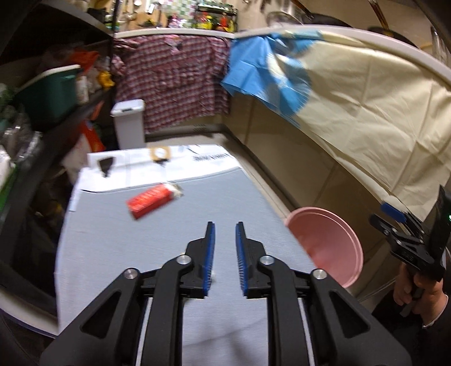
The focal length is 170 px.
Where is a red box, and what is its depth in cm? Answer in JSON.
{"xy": [151, 200], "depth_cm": 32.5}
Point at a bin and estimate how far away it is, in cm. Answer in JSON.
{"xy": [327, 239], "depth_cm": 46.2}
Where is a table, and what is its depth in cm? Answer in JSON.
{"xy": [113, 242], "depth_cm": 25.6}
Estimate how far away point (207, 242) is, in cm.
9.2
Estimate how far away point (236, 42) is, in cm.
87.2
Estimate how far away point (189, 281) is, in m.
0.064
